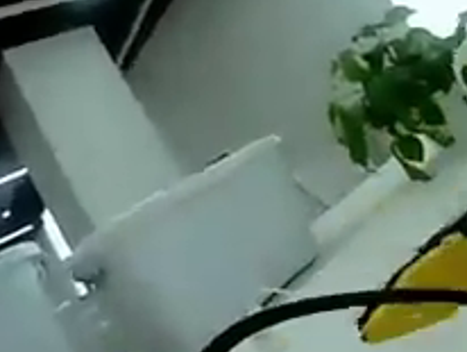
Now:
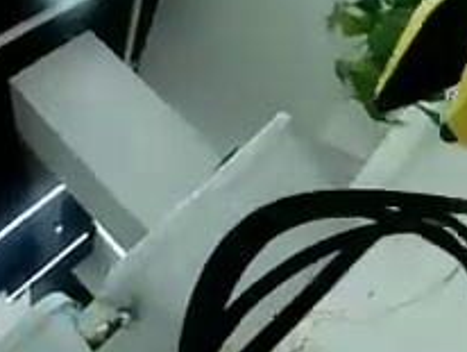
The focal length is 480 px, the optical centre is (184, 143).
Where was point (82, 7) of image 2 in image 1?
[91, 1]
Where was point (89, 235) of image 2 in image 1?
[34, 226]
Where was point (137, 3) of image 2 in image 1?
[142, 12]
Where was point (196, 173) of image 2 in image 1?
[159, 188]
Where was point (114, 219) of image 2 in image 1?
[66, 212]
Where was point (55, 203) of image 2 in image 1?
[11, 186]
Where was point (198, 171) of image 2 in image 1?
[162, 186]
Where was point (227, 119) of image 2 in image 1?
[200, 145]
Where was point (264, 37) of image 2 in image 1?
[256, 75]
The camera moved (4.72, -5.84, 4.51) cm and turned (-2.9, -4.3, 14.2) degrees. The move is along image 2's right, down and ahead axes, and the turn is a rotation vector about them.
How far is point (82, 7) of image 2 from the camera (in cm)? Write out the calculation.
In image 1: (91, 1)
Lens distortion: too large to triangulate
Depth ~ 350.6 cm
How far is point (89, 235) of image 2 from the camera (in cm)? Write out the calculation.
In image 1: (34, 226)
Lens distortion: too large to triangulate
Depth ~ 570.8 cm
